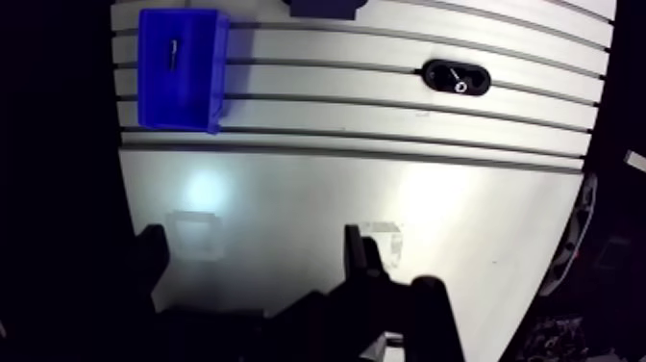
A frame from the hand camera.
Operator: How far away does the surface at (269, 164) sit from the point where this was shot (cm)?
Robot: It's 53 centimeters away.
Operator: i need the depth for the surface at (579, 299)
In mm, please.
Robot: The depth is 2087 millimeters.
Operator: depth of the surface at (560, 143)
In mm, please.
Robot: 528 millimeters.
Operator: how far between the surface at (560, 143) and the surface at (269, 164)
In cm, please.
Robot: Roughly 49 centimeters in a straight line.
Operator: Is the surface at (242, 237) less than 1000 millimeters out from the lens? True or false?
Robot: True.
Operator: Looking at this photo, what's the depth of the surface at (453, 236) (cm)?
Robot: The camera is 60 centimeters from the surface at (453, 236).
